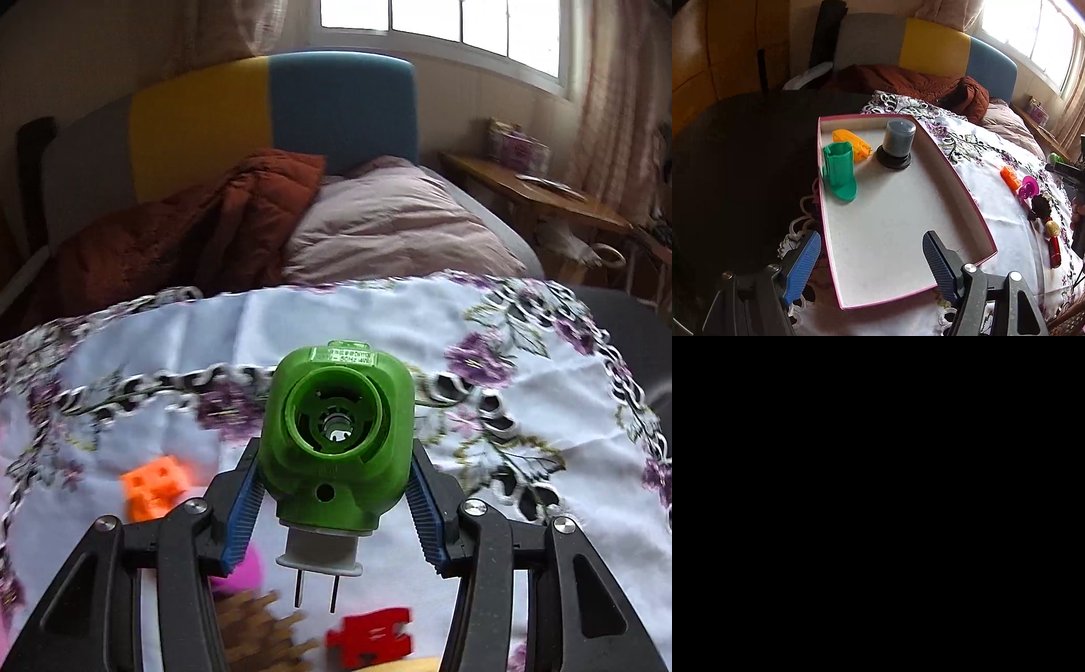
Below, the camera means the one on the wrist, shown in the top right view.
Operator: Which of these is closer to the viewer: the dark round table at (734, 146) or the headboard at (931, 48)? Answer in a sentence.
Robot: Measured from the camera, the closer of the dark round table at (734, 146) and the headboard at (931, 48) is the dark round table.
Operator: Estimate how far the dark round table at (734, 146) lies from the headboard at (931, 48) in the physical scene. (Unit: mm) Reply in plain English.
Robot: Straight-line distance, the headboard at (931, 48) to the dark round table at (734, 146): 978 mm.
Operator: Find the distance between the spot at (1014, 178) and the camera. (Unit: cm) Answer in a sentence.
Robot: From where the picture was taken, the spot at (1014, 178) is about 29.6 cm away.
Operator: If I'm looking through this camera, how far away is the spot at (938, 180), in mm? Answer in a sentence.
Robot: The spot at (938, 180) appears at a camera distance of 263 mm.
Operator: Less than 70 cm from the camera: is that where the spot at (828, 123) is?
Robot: Yes.
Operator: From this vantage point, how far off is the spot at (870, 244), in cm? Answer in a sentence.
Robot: The spot at (870, 244) appears at a camera distance of 17.8 cm.
